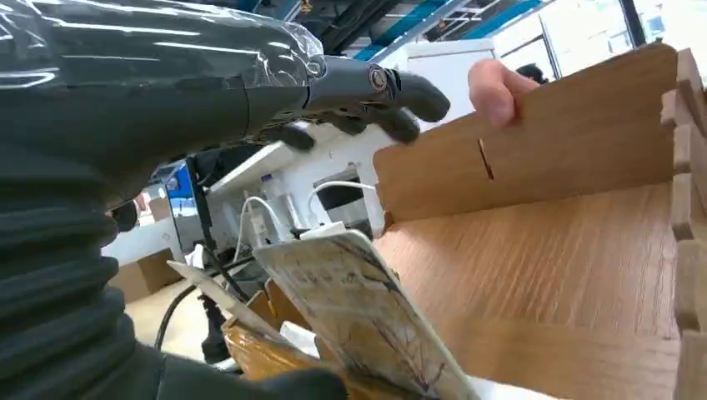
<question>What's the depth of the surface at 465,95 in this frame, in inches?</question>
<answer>17.6 in.</answer>
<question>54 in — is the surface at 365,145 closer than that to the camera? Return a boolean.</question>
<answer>True</answer>
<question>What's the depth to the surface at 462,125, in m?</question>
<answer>0.233 m.</answer>
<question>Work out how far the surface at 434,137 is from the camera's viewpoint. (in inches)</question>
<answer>9.8 in.</answer>
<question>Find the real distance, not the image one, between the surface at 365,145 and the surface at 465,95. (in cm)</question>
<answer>31.4 cm.</answer>
